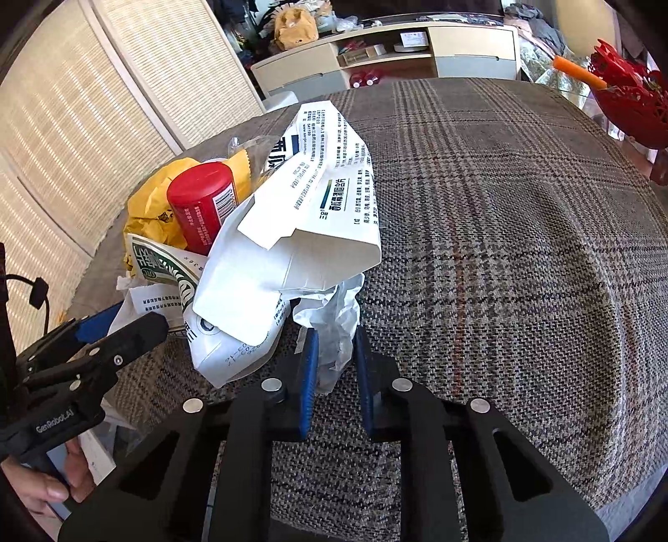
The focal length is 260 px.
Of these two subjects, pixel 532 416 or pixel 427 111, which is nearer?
pixel 532 416

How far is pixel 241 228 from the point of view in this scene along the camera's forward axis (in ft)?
0.27

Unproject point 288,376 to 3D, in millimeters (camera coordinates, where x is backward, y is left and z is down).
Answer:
(-84, 16, 36)

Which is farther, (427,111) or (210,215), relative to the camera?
(427,111)

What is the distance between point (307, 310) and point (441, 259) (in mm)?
80

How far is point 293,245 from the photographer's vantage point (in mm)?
102

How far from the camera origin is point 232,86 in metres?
0.77

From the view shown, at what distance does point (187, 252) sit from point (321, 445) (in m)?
0.12

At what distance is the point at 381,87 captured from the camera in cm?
33.6

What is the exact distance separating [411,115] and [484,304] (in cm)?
24.0

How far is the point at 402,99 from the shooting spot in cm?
28.5

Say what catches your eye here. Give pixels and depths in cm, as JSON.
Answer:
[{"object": "crumpled white paper wad", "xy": [332, 317], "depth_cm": 12.6}]

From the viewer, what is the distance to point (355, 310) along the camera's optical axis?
127mm

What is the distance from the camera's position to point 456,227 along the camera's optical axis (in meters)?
0.15

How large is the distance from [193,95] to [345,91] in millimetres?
642

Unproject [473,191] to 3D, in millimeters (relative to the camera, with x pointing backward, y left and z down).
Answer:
(-157, -100, -59)

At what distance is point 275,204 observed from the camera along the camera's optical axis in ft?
0.31

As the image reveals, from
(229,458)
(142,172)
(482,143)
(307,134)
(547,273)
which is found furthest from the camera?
(142,172)
